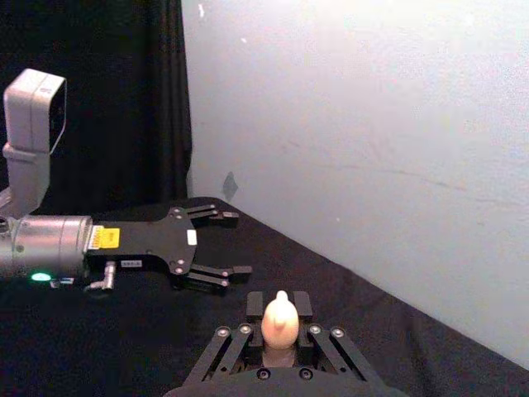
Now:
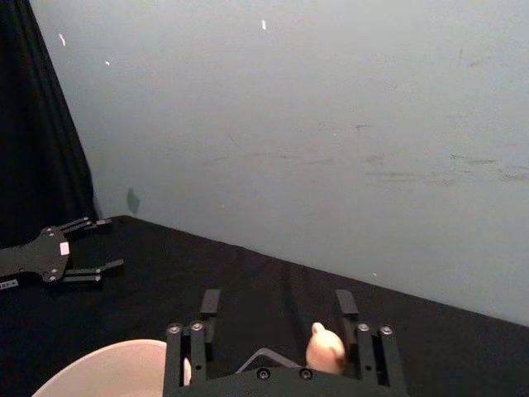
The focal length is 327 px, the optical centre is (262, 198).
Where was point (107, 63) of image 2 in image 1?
[243, 40]
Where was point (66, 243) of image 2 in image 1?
[193, 231]
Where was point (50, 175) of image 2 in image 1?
[155, 142]
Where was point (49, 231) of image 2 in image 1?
[176, 212]
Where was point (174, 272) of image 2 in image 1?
[274, 280]
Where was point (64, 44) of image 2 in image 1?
[201, 14]
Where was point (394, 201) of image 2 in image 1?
out of view
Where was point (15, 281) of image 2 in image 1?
[139, 262]
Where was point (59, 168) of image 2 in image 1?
[166, 137]
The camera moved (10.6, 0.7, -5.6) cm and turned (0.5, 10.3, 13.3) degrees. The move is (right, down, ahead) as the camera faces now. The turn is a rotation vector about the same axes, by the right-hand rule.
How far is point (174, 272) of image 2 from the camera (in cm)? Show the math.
Same point in image 1: (274, 280)
Lens distortion: small
Corrected for the turn = (274, 280) rotated by (-0.5, -10.3, -13.3) degrees = (235, 285)
Shift in x = 235 - 174 = 61 px
Pixels from centre = 235 - 262 = -27 px
Depth = (focal length × move right - pixels from centre × move ahead) / shift = (327 × 10.6 - (-27) × (-5.6)) / 61 = (3466.2 - 151.2) / 61 = 3315 / 61 = 54.3 cm
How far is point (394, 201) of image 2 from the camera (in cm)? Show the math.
Same point in image 1: out of view, so can't triangulate
Depth by eye ≈ 40.7 cm
